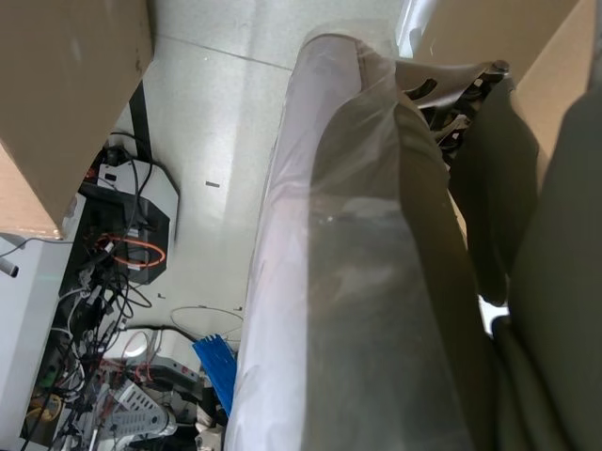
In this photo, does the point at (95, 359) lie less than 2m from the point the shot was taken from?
Yes.
